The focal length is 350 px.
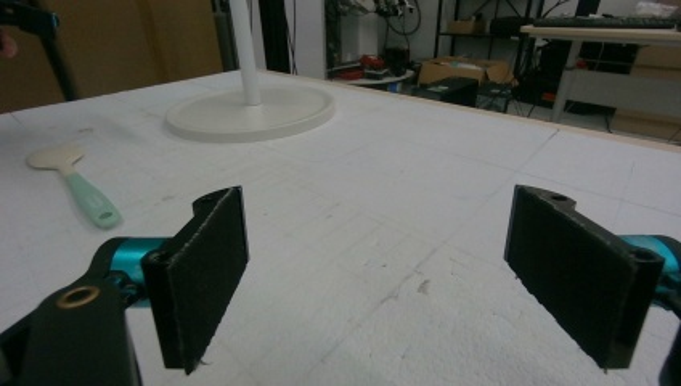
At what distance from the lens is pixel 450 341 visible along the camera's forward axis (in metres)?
0.151

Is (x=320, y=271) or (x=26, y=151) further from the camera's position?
(x=26, y=151)

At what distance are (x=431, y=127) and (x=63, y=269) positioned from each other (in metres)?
0.338

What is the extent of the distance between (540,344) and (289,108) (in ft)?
1.155

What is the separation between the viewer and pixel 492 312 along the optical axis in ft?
0.540

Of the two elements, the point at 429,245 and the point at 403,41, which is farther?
the point at 403,41

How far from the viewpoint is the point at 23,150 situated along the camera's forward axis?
0.360 meters

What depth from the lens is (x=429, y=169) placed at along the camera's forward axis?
29.6cm

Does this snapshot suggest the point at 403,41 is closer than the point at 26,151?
No

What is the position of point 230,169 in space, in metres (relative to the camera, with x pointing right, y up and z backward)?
(-0.096, 0.020, -0.306)

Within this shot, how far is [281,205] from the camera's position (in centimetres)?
25.2

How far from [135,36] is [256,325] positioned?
151.6 cm

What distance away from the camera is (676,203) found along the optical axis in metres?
0.241

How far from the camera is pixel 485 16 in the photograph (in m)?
2.747

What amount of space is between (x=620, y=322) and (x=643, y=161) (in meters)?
0.321

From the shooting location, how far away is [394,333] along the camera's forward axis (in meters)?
0.156

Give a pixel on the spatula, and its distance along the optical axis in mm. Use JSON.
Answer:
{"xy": [81, 192], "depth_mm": 273}

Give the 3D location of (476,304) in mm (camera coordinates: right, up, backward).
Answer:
(66, -54, -169)
